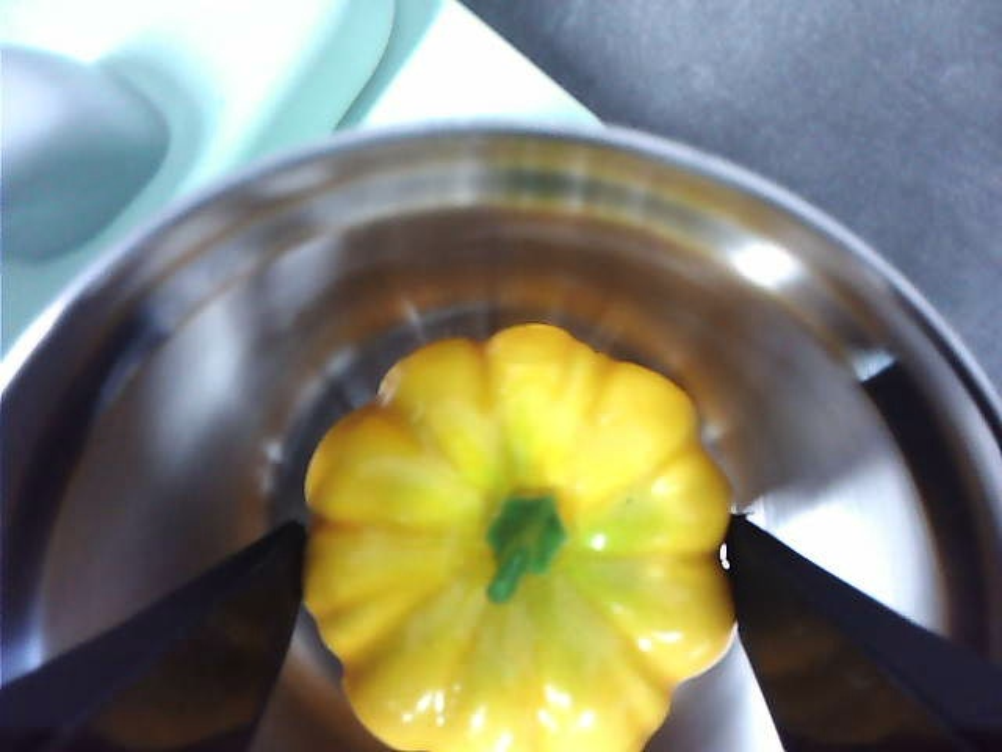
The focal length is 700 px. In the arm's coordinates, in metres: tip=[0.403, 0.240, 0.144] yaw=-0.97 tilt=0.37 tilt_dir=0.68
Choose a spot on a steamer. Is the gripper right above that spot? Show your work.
Steamer: at (517, 157)
Going straight down, the gripper lands at: (518, 543)
Offset right in the image ≈ 0.000 m
Offset up in the image ≈ 0.060 m
Image right, in the arm's axes = (cos(yaw), sin(yaw)) = (cos(-0.97), sin(-0.97)) = (0.565, -0.825)
Image up, in the arm's axes = (-sin(yaw), cos(yaw)) = (0.825, 0.565)
Move = offset right * image right + offset up * image up = 0.000 * (0.565, -0.825) + 0.060 * (0.825, 0.565) = (0.049, 0.034) m
Goal = tip + move = (0.403, 0.240) + (0.049, 0.034) = (0.452, 0.274) m
Distance to move = sqrt(0.049^2 + 0.034^2) = 0.060 m
Lined up (within 0.02 m)? 0.060 >= 0.02, so no
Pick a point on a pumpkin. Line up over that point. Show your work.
Pumpkin: at (517, 455)
Going straight down, the gripper lands at: (518, 543)
Offset right in the image ≈ 0.000 m
Offset up in the image ≈ 0.017 m
Image right, in the arm's axes = (cos(yaw), sin(yaw)) = (cos(-0.97), sin(-0.97)) = (0.565, -0.825)
Image up, in the arm's axes = (-sin(yaw), cos(yaw)) = (0.825, 0.565)
Move = offset right * image right + offset up * image up = 0.000 * (0.565, -0.825) + 0.017 * (0.825, 0.565) = (0.014, 0.010) m
Goal = tip + move = (0.403, 0.240) + (0.014, 0.010) = (0.417, 0.250) m
Distance to move = sqrt(0.014^2 + 0.010^2) = 0.017 m
Lined up before the move (within 0.02 m)? 0.017 < 0.02, so yes
